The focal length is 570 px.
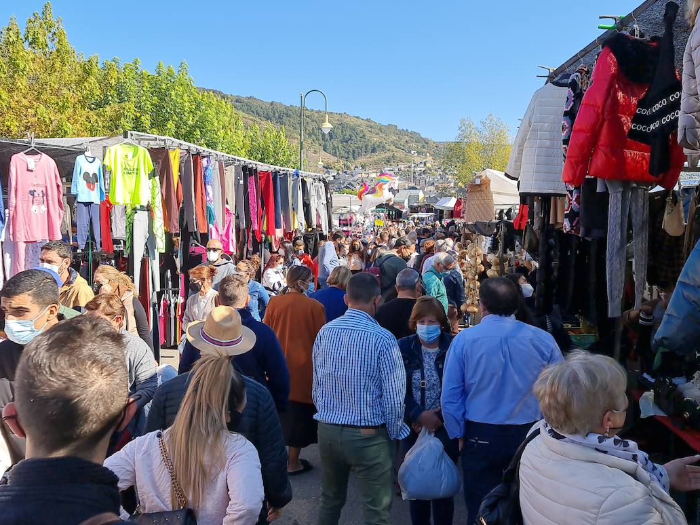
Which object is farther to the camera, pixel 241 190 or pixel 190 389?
pixel 241 190

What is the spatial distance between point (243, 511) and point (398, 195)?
127 feet

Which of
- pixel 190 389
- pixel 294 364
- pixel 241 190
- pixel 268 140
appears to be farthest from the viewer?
pixel 268 140

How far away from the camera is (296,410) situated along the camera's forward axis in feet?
17.5

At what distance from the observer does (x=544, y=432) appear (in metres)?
2.09

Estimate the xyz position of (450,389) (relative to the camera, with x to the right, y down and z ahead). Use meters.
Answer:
(0.62, 0.79, 3.56)

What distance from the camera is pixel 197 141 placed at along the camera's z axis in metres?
25.8

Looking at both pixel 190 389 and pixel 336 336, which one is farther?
pixel 336 336

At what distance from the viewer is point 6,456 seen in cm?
287

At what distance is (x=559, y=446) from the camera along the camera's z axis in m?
1.97

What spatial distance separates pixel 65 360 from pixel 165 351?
7.86m

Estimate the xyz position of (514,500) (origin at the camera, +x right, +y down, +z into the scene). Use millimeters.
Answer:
(627, 908, 2178)

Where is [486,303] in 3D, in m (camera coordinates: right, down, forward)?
(0.85, 0.26, 3.57)

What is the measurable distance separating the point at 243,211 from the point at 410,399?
6.77 meters

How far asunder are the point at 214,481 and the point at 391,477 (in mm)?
1552

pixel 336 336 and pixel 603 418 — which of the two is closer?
pixel 603 418

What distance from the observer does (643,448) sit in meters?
4.53

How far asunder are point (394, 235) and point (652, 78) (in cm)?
1342

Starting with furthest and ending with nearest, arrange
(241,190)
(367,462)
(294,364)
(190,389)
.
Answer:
(241,190)
(294,364)
(367,462)
(190,389)

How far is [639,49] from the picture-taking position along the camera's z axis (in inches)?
132

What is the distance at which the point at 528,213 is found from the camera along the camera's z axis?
228 inches

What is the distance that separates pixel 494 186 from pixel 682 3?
7.00 meters

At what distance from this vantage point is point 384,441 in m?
3.59
